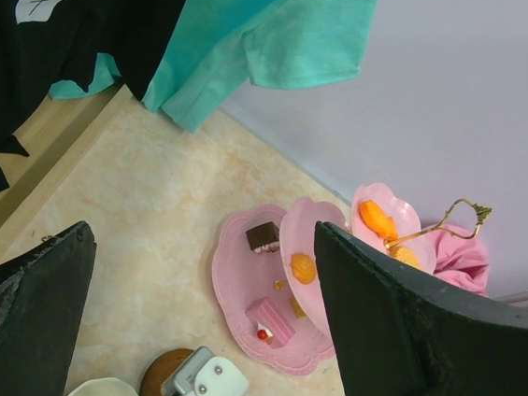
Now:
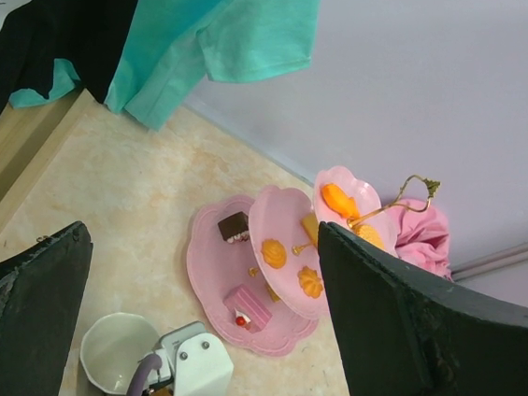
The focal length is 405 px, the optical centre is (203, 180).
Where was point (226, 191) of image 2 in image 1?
[257, 200]
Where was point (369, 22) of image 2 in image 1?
[421, 36]
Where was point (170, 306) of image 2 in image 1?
[191, 312]
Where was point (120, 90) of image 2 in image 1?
[158, 89]
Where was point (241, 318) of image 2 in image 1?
[263, 331]
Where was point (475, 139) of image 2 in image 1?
[526, 166]
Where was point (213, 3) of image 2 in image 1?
[262, 5]
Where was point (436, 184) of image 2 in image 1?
[487, 210]
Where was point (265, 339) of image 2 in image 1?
[286, 356]
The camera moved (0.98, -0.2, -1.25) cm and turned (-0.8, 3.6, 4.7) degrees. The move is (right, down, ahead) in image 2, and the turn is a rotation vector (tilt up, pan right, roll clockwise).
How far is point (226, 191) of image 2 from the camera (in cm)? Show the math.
Same point in image 1: (257, 200)
Lens distortion: small
With the camera's turn undone = (257, 200) rotated by (0.8, -3.6, -4.7) degrees = (233, 191)
Disparity in x = 233 - 226 = 7 px, too small to triangulate
Depth by eye ~ 72.0 cm
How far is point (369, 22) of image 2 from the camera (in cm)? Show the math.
Same point in image 1: (421, 36)
Lens distortion: small
With the camera's turn undone = (421, 36) rotated by (0.8, -3.6, -4.7) degrees = (378, 18)
Disparity in x = 378 - 369 = 9 px, too small to triangulate
Depth by eye ~ 61.1 cm
